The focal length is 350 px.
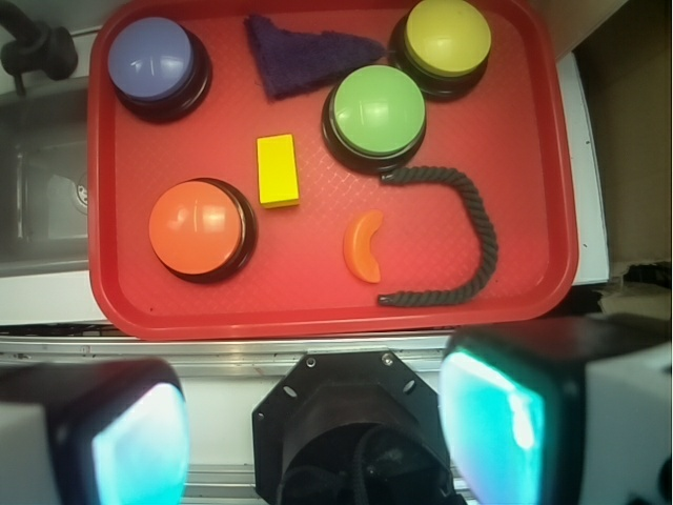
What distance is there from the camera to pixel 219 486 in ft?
0.92

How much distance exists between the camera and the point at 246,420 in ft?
0.94

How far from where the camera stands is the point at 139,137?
11.61 inches

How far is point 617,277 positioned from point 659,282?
3.7 centimetres

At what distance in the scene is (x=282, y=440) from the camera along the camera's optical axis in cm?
25.3

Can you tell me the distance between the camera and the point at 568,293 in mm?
306

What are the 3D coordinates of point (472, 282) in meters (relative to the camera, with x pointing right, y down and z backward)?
(0.128, 0.021, -0.288)

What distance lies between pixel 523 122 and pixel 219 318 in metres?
0.32

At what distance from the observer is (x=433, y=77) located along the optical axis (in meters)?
0.28

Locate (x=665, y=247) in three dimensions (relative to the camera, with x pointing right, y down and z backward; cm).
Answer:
(28.5, -0.8, -25.7)

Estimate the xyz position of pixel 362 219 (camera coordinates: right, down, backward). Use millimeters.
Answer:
(35, -31, -285)

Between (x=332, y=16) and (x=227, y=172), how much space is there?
16.9cm

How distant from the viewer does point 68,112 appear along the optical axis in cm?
29.7

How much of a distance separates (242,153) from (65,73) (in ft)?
0.61

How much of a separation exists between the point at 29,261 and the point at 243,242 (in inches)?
7.94

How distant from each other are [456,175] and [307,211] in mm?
129

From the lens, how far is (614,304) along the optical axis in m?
0.29

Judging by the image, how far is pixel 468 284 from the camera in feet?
0.94
